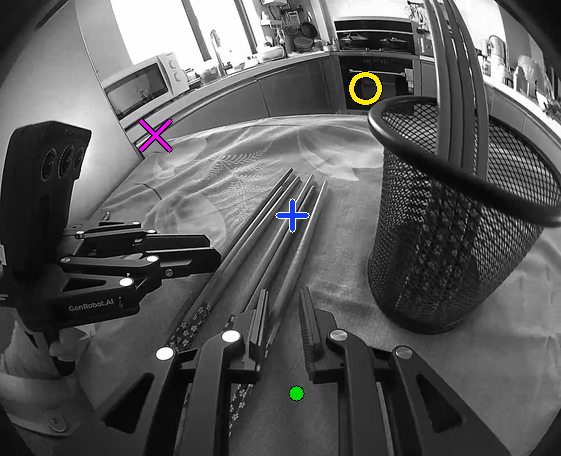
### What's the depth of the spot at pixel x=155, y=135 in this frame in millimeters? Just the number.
530

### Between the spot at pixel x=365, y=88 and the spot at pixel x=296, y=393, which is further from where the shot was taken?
spot at pixel x=365, y=88

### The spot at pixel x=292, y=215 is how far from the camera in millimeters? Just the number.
168

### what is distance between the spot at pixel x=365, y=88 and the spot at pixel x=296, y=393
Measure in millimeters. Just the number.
2391

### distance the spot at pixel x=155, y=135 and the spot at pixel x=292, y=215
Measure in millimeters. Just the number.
626

